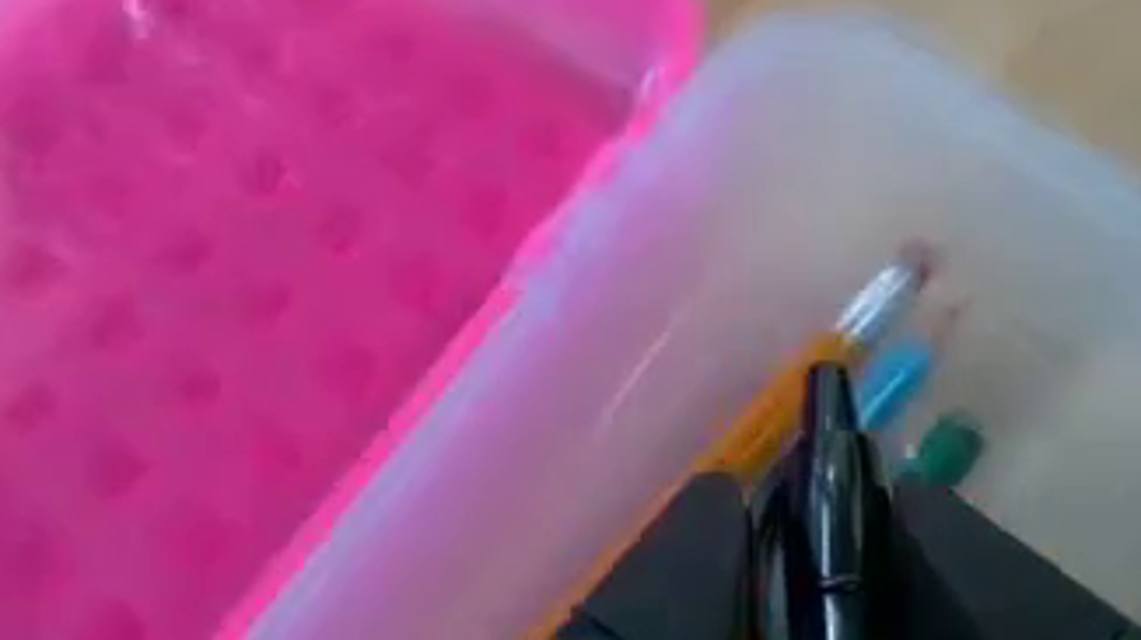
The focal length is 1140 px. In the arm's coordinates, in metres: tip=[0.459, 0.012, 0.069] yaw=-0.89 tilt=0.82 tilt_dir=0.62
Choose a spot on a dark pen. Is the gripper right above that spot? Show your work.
Dark pen: pixel (834, 620)
Spot straight below the gripper: (837, 539)
Gap right in the picture ≈ -0.003 m
Gap up in the picture ≈ -0.012 m
Picture right, in the arm's axes = (cos(yaw), sin(yaw)) = (cos(-0.89), sin(-0.89)) = (0.629, -0.777)
Picture up, in the arm's axes = (-sin(yaw), cos(yaw)) = (0.777, 0.629)
Move = gap right × picture right + gap up × picture up = -0.003 × (0.629, -0.777) + (-0.012) × (0.777, 0.629) = (-0.011, -0.005) m
New position = tip + move = (0.459, 0.012) + (-0.011, -0.005) = (0.448, 0.007) m
Distance to move = √((-0.011)² + (-0.005)²) = 0.012 m
Lined up (within 0.02 m)? 0.012 < 0.02, so yes
